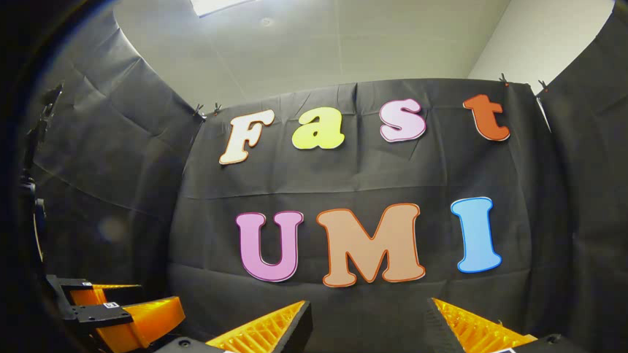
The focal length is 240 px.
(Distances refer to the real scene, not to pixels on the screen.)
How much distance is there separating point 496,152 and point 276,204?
91.5cm

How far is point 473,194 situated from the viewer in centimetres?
71.3

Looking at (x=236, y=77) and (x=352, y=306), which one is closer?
(x=352, y=306)

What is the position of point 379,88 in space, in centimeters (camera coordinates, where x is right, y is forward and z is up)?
(29.6, 109.6, 50.6)

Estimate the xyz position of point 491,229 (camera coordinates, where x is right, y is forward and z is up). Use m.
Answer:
(0.592, 0.630, -0.182)

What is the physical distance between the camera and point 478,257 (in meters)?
0.606

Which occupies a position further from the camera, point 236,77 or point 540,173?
point 236,77

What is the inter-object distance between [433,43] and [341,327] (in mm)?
2727

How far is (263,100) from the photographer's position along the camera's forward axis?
4.257 ft

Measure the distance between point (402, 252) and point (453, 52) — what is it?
249.7 centimetres

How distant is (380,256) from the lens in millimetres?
722

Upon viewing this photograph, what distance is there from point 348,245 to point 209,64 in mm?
2632

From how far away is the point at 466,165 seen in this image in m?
0.770

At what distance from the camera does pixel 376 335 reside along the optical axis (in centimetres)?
61.2

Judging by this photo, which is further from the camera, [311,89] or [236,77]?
[236,77]

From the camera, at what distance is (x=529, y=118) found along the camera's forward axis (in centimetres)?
76.0

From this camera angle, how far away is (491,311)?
505mm

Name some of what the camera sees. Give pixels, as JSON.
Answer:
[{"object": "dark stand", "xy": [36, 192]}]
